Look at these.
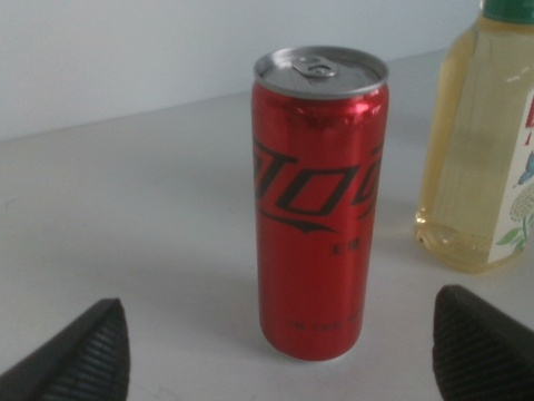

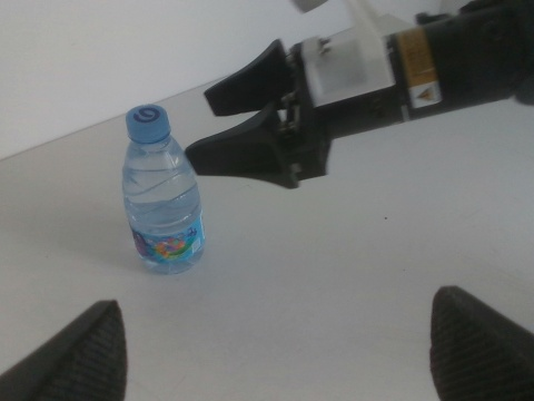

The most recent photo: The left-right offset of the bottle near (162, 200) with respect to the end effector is 3.6 inches left.
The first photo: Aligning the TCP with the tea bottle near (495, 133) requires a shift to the right.
